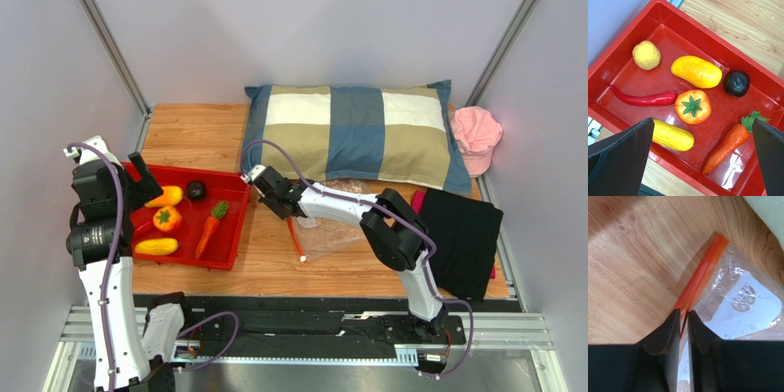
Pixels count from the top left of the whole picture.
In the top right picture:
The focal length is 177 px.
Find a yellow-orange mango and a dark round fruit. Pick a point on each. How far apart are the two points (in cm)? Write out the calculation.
Yellow-orange mango: at (696, 71), depth ~ 39.7 cm
Dark round fruit: at (736, 83), depth ~ 40.5 cm
Gap across the image ~ 9.5 cm
Depth gap = 40.5 - 39.7 = 0.8 cm
Total distance = sqrt(gap across the image**2 + depth gap**2) = sqrt(9.5**2 + 0.8**2) = 9.5 cm
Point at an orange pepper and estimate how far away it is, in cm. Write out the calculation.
Location: (693, 107)
Edges: (675, 111), (710, 102)
Apparent size = sqrt((710 - 675)**2 + (111 - 102)**2) = 36 px
True size ~ 7.6 cm
Distance = focal length * true size / apparent size = 177 * 7.6 / 36 = 37.4 cm
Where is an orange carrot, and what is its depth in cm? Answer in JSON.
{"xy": [729, 143], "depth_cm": 40.0}
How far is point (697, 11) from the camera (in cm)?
49.1
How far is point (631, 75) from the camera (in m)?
0.430
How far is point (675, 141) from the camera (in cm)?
37.2
